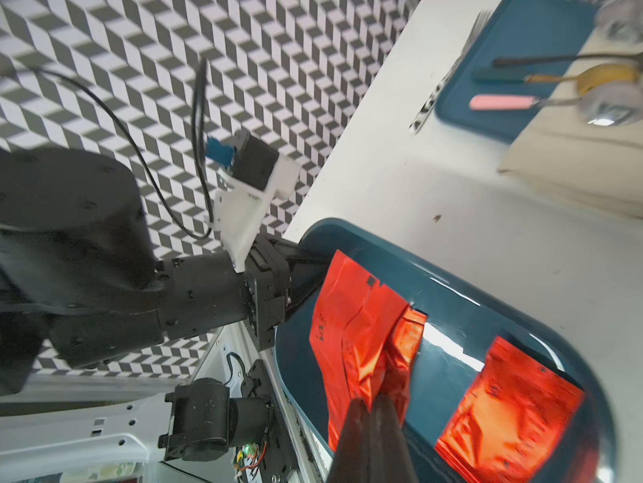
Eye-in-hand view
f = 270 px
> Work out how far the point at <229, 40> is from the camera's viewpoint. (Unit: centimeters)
approximately 47.3 centimeters
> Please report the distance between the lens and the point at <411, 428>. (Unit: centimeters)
approximately 25.5 centimeters
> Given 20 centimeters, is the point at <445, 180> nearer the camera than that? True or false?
false
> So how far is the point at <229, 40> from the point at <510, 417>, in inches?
approximately 23.3 inches
